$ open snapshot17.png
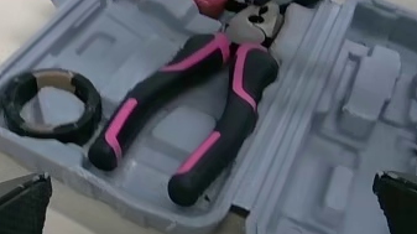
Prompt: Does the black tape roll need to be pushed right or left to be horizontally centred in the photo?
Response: right

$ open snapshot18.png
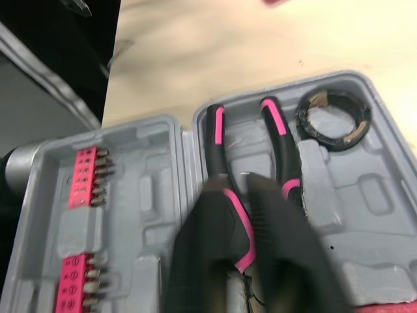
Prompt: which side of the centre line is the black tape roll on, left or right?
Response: right

